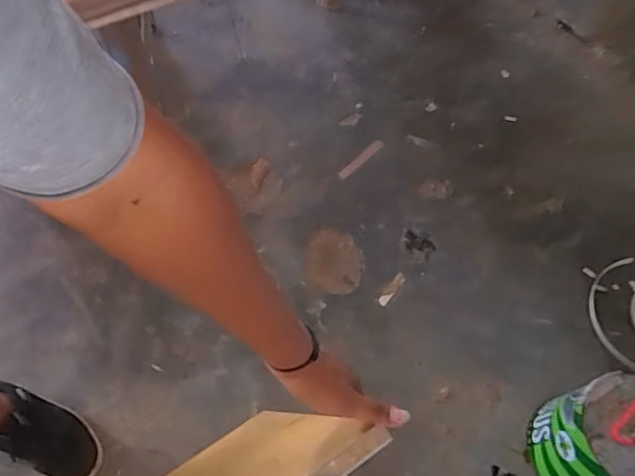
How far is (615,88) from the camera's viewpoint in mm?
1607

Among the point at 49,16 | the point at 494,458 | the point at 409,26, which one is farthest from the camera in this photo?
the point at 409,26

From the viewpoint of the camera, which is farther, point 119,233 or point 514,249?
point 514,249

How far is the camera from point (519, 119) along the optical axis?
4.931ft

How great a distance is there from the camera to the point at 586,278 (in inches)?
50.27

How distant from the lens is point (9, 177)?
245mm

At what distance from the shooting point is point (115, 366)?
3.460 feet

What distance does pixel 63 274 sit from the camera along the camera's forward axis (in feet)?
3.816

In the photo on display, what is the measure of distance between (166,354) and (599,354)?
88.6 cm

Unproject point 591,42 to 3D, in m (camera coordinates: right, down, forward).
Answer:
(0.810, -0.583, 1.681)

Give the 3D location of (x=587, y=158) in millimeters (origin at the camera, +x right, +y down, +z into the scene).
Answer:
(699, -208, 1473)

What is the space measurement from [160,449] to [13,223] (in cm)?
60.6

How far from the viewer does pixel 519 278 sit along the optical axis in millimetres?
1260

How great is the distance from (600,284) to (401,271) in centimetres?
45.1

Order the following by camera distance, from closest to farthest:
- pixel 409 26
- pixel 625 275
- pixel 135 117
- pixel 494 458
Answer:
pixel 135 117, pixel 494 458, pixel 625 275, pixel 409 26

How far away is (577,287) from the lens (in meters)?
1.262

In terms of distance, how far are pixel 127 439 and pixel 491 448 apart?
0.675 metres

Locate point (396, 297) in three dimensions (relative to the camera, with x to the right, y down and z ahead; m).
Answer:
(0.169, 0.127, 1.195)

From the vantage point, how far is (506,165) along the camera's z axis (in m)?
1.425

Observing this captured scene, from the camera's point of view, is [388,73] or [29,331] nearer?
[29,331]

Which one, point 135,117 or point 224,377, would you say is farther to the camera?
point 224,377

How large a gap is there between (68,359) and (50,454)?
0.644 feet

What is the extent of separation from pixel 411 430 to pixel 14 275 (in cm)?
87.3
